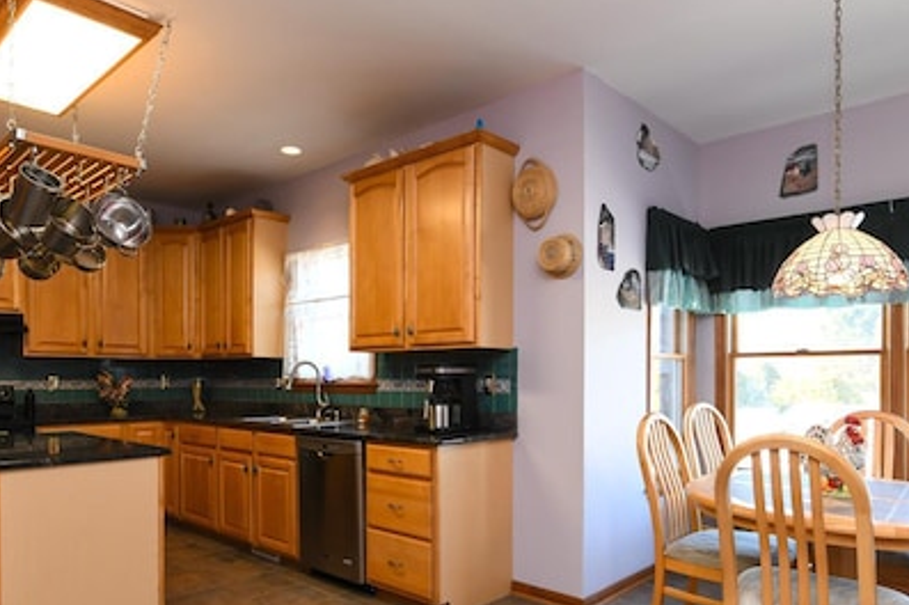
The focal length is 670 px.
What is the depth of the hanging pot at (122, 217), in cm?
260.4
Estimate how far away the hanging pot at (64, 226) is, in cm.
248.4
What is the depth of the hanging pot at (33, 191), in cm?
240.4
